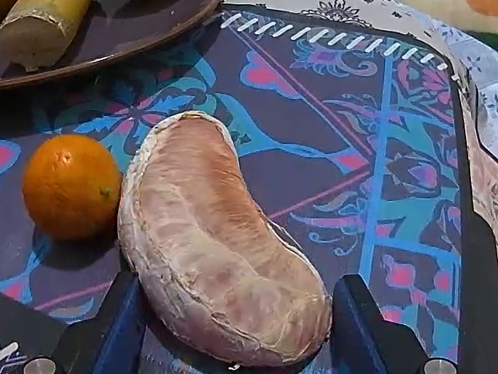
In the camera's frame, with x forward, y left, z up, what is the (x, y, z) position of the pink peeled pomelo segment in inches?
(4.6, 0.2, -0.6)

